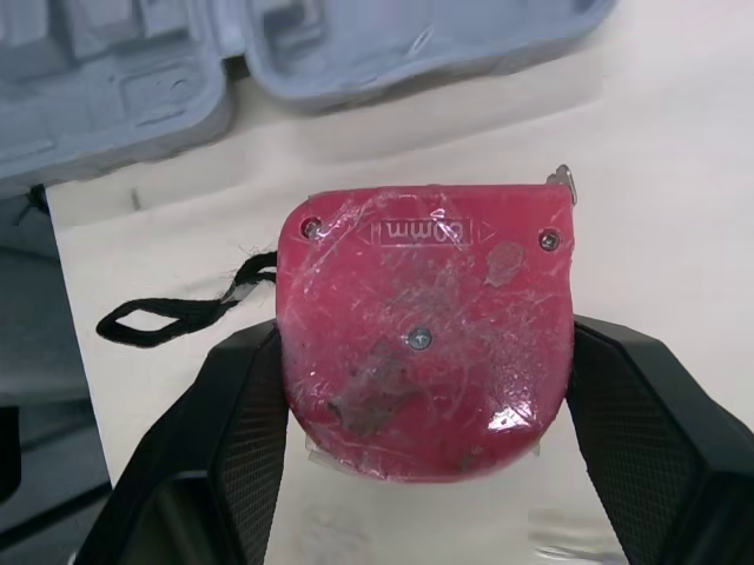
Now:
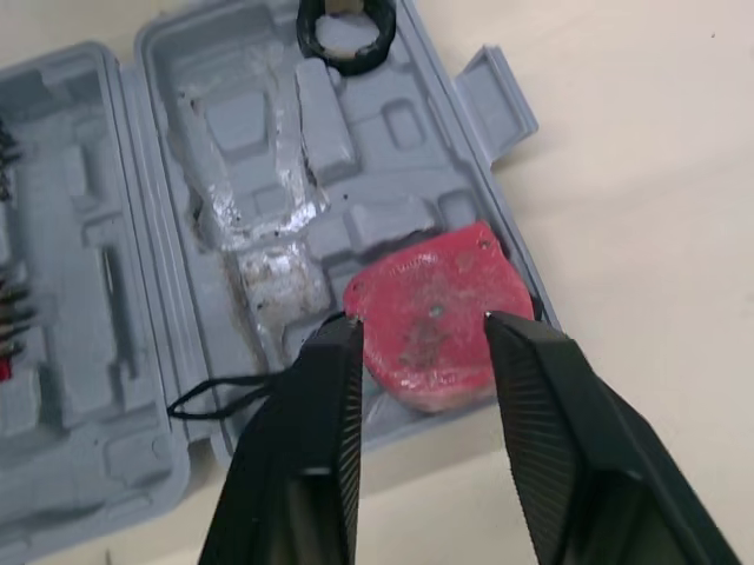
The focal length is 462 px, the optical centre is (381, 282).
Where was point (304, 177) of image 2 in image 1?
out of view
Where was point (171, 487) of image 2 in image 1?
[204, 100]
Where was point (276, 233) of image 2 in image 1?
out of view
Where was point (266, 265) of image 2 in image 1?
out of view
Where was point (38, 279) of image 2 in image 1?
out of view
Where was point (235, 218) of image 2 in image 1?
out of view
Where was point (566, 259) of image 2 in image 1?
out of view
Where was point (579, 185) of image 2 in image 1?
out of view
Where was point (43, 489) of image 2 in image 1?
[57, 116]
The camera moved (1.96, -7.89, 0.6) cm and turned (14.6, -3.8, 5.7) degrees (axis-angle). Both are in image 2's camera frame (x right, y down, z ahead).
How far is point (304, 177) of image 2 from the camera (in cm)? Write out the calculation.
Match in image 1: out of view, so can't triangulate
Depth ≈ 19.4 cm
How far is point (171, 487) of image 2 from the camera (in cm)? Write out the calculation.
Match in image 1: (204, 100)
Lens distortion: small
With the camera's turn undone = (204, 100) rotated by (-14.6, 3.8, -5.7) degrees = (237, 244)
Parallax in y = 244 - 487 = -243 px
Pixels from centre = 244 - 282 = -38 px
Depth = (focal length × move down - pixels from centre × move ahead) / parallax = (462 × (-7.89) - (-38) × 0.6) / (-243) = (-3645.18 - (-22.8)) / (-243) = -3622.38 / (-243) = 14.9 cm
